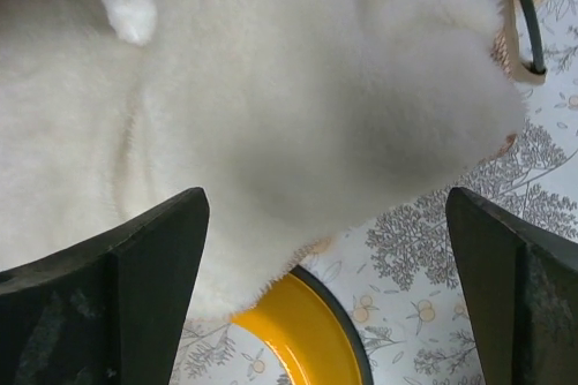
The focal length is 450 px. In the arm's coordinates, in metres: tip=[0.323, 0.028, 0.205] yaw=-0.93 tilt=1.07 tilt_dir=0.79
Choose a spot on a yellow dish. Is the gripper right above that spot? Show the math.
Yellow dish: pixel (299, 319)
Where the gripper would land: (338, 204)
Gap right in the picture: about -0.067 m
Gap up in the picture: about -0.071 m
Picture right, in the arm's axes = (cos(yaw), sin(yaw)) = (cos(-0.93), sin(-0.93)) = (0.598, -0.802)
Picture up, in the arm's axes = (-sin(yaw), cos(yaw)) = (0.802, 0.598)
Move = gap right * picture right + gap up * picture up = -0.067 * (0.598, -0.802) + (-0.071) * (0.802, 0.598) = (-0.097, 0.011) m
Target = tip + move = (0.323, 0.028) + (-0.097, 0.011) = (0.226, 0.039) m
Distance to move = sqrt((-0.097)^2 + 0.011^2) = 0.098 m
Lined up (within 0.02 m)? 0.098 >= 0.02, so no
